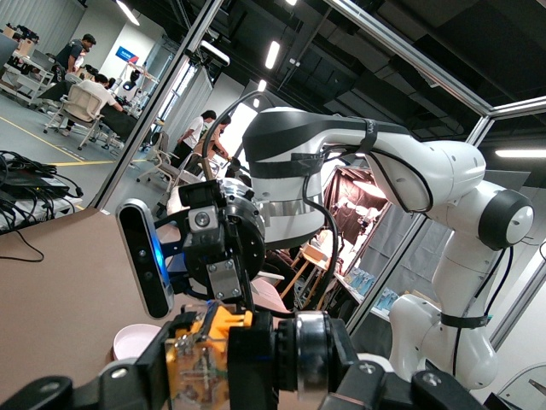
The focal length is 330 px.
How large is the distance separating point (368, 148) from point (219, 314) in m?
0.410

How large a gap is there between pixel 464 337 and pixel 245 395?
2.304 feet

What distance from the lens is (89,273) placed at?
2.896ft

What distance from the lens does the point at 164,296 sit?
0.921ft

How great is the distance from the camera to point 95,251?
3.303ft

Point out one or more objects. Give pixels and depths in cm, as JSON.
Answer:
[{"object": "switch", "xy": [206, 360], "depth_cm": 12.3}]

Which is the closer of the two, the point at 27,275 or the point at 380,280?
the point at 27,275

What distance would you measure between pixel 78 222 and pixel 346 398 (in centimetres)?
125.4

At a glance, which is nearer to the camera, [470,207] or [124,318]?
[470,207]

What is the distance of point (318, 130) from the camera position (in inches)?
17.21

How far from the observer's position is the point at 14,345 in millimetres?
561

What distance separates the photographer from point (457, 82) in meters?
1.337

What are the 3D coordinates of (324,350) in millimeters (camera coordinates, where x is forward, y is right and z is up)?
(125, 19, -54)

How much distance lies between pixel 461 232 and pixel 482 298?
15.0cm

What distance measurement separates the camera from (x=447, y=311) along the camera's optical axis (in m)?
0.688

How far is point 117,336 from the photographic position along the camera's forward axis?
2.270 feet

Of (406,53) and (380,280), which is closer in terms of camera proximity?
(406,53)

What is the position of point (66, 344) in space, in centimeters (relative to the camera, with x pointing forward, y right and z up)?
(62.1, -39.7, -25.7)
